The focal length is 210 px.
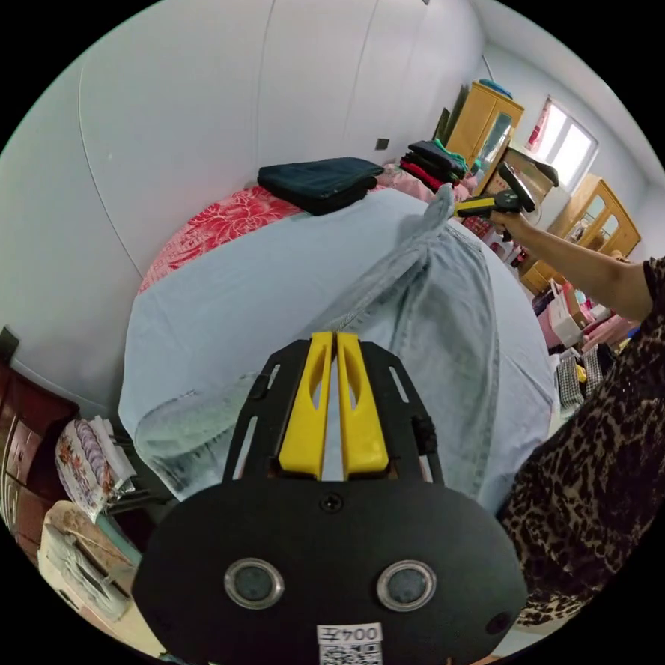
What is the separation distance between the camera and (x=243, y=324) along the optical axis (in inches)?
15.10

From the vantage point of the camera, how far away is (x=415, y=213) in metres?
0.755

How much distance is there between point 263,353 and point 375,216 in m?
0.606

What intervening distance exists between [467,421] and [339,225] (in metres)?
0.630

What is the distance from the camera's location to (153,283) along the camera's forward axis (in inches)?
15.71

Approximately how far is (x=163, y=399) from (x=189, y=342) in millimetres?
117

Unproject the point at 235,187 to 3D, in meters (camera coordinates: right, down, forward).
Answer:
(-0.356, -0.538, 0.628)

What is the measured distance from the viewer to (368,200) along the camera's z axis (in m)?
0.733

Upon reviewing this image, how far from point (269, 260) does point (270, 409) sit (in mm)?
471

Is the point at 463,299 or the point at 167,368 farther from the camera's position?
the point at 463,299

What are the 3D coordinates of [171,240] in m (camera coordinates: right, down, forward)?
(-0.480, -0.280, 0.486)

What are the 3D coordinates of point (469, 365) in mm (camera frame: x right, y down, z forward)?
(335, 79, 448)

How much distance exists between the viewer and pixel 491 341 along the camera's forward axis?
1.618 ft

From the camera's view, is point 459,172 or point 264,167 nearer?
point 264,167

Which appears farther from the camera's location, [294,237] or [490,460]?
[294,237]

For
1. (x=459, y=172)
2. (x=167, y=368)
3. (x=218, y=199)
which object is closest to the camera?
(x=167, y=368)

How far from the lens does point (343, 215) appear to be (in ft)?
2.099

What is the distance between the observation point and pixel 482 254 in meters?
0.699

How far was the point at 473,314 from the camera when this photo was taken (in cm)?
52.5

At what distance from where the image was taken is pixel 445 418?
0.381 metres

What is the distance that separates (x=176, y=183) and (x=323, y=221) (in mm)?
484

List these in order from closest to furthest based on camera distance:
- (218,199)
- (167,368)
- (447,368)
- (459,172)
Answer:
1. (167,368)
2. (447,368)
3. (218,199)
4. (459,172)

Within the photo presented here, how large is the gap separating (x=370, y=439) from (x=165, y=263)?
627 millimetres
